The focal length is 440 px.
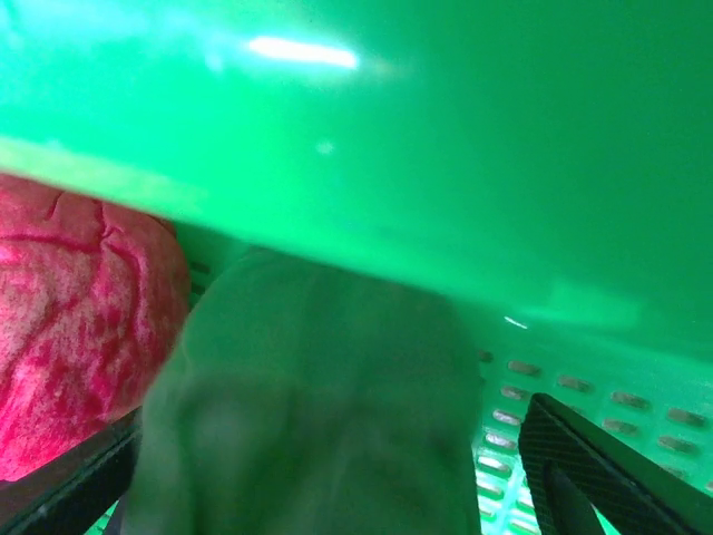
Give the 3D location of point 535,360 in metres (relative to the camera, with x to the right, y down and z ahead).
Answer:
(0.044, 0.023, 0.105)

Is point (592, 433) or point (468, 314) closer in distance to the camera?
point (592, 433)

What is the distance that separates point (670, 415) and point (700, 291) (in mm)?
29

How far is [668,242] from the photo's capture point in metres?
0.10

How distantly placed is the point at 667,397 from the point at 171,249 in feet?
0.40

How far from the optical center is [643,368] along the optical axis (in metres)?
0.10

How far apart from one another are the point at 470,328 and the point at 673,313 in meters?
0.04

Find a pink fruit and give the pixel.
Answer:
(78,336)

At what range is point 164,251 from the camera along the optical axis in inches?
4.11

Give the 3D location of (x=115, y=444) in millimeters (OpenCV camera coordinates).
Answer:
(-39, 29, 71)

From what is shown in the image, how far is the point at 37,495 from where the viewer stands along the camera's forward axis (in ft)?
0.19

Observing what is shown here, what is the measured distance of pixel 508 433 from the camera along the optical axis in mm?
110

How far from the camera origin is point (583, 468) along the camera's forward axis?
71 mm

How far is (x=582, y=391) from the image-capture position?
4.04 inches

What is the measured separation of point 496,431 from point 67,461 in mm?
93

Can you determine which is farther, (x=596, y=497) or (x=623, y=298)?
(x=623, y=298)

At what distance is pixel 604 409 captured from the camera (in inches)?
4.00
